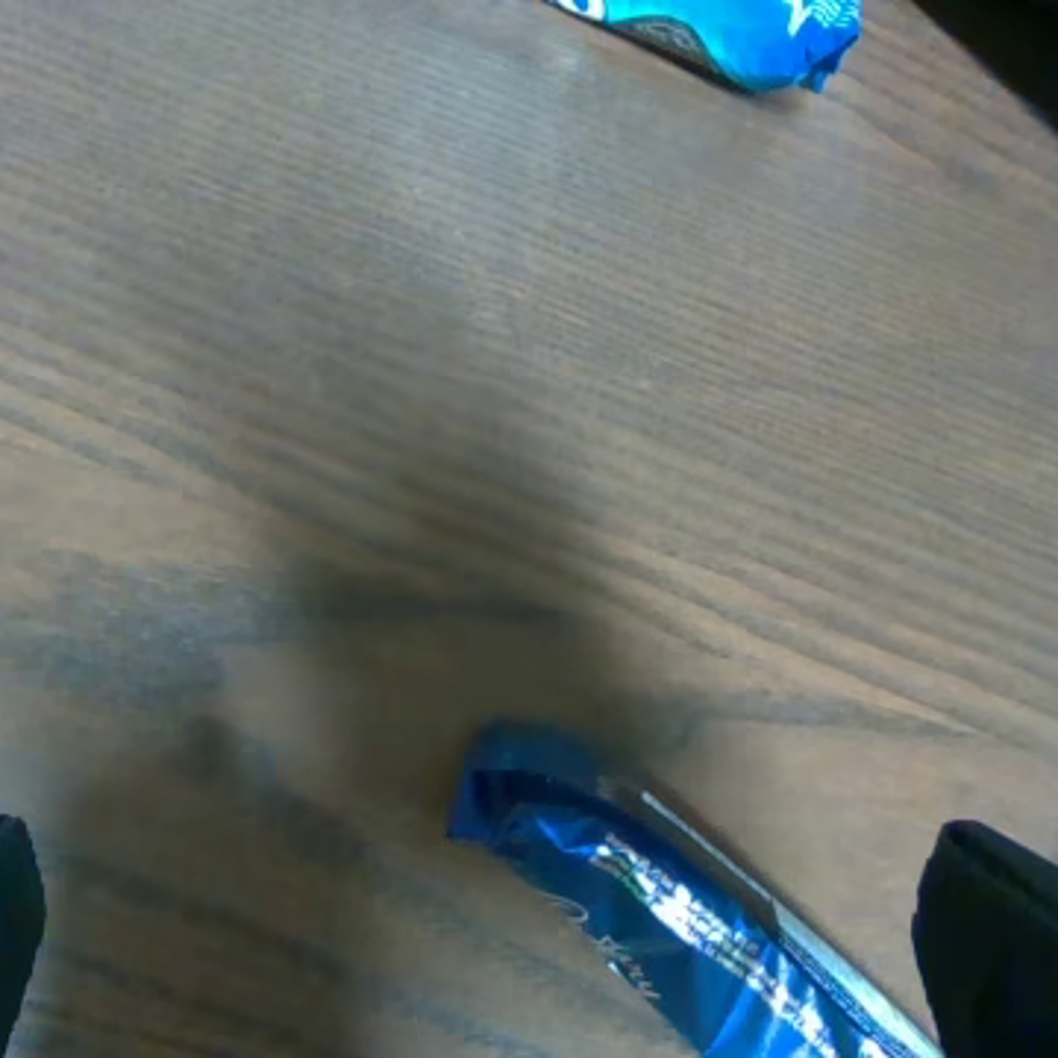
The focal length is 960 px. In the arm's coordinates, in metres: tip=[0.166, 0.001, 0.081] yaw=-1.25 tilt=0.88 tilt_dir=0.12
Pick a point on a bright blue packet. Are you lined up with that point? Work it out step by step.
Bright blue packet: at (768, 45)
Spot straight below the gripper: (342, 897)
Error right in the picture ~ 0.105 m
Error up in the picture ~ 0.230 m
Picture right, in the arm's axes = (cos(yaw), sin(yaw)) = (cos(-1.25), sin(-1.25)) = (0.315, -0.949)
Picture up, in the arm's axes = (-sin(yaw), cos(yaw)) = (0.949, 0.315)
Move = error right * picture right + error up * picture up = 0.105 * (0.315, -0.949) + 0.230 * (0.949, 0.315) = (0.251, -0.027) m
New position = tip + move = (0.166, 0.001) + (0.251, -0.027) = (0.417, -0.026) m
Length of the move = sqrt(0.251**2 + (-0.027)**2) = 0.252 m
Lined up (within 0.02 m)? 0.252 >= 0.02, so no
